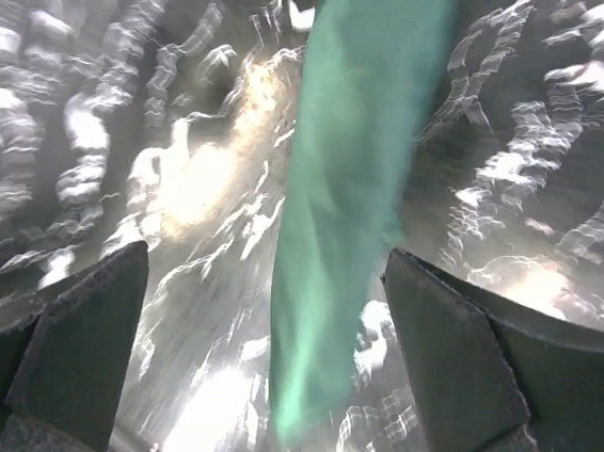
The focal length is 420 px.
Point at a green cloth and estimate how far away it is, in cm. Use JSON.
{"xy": [382, 28], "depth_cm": 18.7}
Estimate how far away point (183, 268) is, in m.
0.282
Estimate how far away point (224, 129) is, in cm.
25.4
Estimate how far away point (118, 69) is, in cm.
26.5
